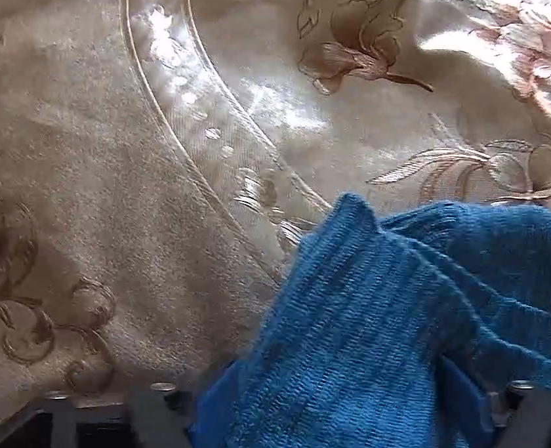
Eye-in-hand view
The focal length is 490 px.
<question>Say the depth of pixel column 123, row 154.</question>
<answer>Its depth is about 18.0cm.</answer>
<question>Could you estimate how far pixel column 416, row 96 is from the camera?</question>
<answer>I'd say 19.3cm.</answer>
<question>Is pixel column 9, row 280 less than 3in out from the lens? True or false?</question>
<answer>false</answer>
